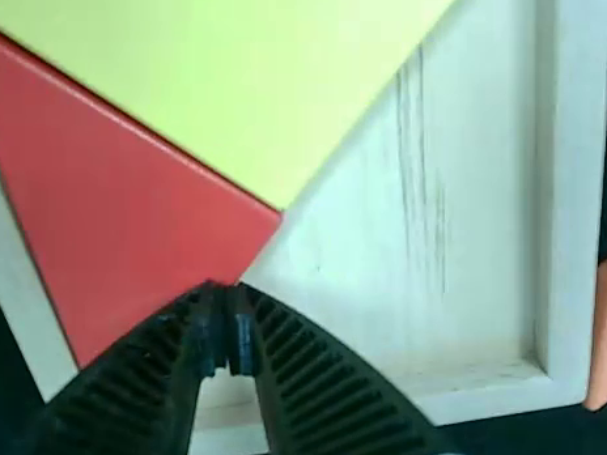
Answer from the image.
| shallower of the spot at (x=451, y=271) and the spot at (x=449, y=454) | the spot at (x=449, y=454) |
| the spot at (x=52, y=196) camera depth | 11.6 cm |
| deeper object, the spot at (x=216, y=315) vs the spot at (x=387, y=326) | the spot at (x=387, y=326) |
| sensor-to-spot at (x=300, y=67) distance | 10.8 cm |
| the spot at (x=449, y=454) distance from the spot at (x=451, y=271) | 5.6 cm |
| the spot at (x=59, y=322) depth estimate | 12.9 cm |
